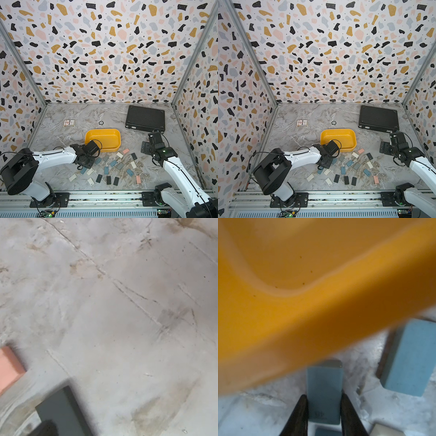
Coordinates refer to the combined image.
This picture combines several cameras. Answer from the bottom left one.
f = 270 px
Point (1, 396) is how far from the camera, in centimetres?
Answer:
24.6
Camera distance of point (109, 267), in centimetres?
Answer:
22.1
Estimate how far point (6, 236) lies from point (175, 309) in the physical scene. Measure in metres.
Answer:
0.154
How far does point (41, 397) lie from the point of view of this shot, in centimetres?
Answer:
23.6
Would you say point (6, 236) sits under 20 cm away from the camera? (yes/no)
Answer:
No
